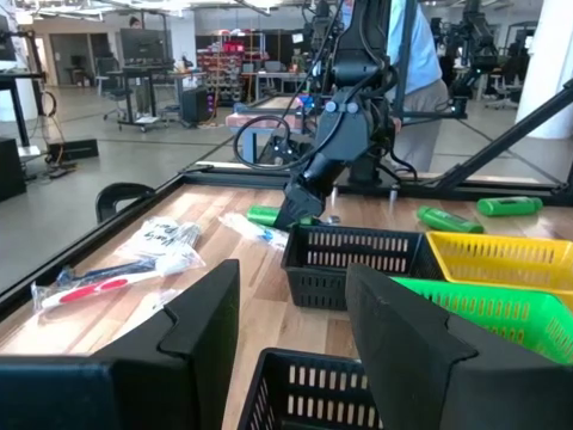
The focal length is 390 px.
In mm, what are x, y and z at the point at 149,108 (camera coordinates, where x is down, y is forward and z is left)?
(-1223, 4348, 1570)

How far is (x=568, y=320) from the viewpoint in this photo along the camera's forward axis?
305mm

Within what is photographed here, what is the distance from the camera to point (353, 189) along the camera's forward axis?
2.396 ft

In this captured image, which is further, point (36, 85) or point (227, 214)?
point (36, 85)

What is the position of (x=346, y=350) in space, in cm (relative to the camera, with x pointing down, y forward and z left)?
(12.0, 34.6, -5.3)

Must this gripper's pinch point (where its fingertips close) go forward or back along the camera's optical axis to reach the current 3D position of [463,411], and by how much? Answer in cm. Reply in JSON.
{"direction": "back", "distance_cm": 5.2}

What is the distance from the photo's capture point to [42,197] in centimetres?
292.0

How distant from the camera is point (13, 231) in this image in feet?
7.74

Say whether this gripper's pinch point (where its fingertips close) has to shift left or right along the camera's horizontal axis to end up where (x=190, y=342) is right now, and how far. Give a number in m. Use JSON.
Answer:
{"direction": "left", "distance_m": 0.018}

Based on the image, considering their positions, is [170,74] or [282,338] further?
[170,74]

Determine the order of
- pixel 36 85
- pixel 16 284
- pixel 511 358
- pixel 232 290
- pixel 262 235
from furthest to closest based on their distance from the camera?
pixel 36 85 → pixel 262 235 → pixel 16 284 → pixel 232 290 → pixel 511 358

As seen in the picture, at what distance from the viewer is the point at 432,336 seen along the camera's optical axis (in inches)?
2.66

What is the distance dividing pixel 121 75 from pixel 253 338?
4.49m

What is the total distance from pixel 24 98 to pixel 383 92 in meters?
4.04

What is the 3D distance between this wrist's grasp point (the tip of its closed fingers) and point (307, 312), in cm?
29.5

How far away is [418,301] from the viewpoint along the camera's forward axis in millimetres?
81

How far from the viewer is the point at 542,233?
0.59 meters

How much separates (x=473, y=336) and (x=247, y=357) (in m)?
0.29

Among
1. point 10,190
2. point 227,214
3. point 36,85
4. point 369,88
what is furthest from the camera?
point 36,85

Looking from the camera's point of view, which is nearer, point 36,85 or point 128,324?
point 128,324

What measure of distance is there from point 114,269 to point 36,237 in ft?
7.46

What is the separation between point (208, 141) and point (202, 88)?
2.210ft

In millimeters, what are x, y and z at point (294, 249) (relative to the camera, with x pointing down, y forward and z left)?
(38, 437, -8)

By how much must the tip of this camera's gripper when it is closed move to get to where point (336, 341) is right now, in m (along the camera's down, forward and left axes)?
(0.095, 0.247, -0.042)

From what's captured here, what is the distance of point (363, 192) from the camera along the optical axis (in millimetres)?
730

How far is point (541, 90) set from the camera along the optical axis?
3916mm

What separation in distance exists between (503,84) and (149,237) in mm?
4863
